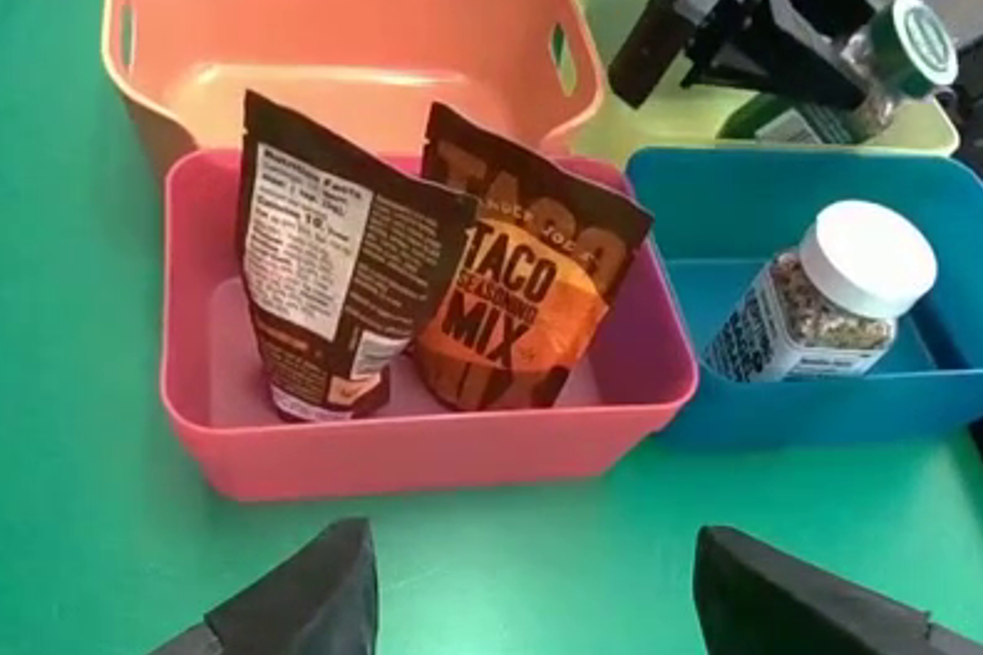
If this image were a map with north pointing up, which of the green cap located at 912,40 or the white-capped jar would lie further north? the green cap
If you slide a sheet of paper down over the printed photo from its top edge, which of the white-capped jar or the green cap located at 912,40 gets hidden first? the green cap
